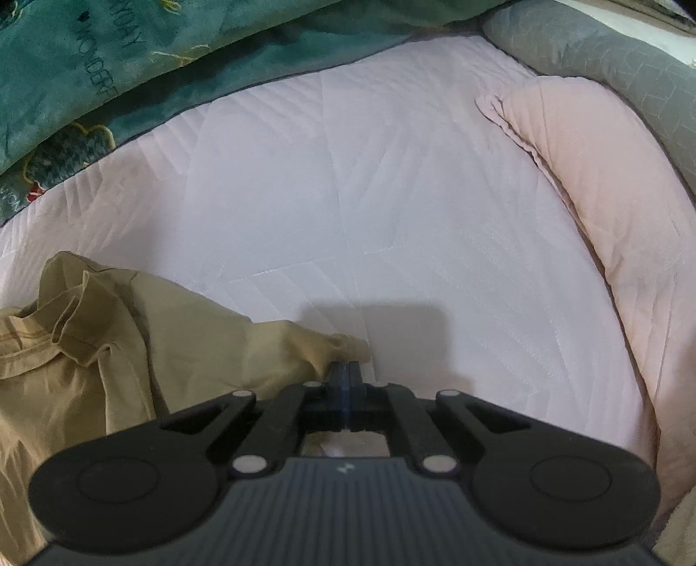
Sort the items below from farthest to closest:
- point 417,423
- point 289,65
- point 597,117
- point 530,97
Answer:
point 289,65, point 530,97, point 597,117, point 417,423

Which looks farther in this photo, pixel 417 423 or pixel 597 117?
pixel 597 117

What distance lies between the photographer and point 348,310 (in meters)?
0.237

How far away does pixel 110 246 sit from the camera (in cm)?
26.8

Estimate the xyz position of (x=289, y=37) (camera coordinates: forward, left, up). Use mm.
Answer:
(307, 72, 323)

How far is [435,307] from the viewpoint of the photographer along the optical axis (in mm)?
237

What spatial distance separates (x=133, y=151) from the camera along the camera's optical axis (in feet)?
1.041

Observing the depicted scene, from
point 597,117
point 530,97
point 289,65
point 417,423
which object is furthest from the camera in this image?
point 289,65

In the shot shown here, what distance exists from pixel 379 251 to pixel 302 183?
101 millimetres

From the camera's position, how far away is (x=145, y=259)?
260 millimetres

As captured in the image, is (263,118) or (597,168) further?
(263,118)

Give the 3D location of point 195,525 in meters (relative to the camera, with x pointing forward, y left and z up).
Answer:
(0.039, 0.025, -0.039)

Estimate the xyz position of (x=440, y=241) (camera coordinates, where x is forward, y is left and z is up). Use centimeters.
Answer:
(26.0, -7.8, 4.4)

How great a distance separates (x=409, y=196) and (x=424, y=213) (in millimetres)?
23

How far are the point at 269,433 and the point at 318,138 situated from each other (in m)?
0.317

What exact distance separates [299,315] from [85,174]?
38.0 centimetres

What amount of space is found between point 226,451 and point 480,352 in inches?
8.02

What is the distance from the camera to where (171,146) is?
1.034 feet

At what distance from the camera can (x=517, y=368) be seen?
0.215 m

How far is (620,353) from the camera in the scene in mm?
215

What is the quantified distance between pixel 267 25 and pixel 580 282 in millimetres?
427

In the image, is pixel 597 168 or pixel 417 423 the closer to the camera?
pixel 417 423

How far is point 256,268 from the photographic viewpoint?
0.833 ft
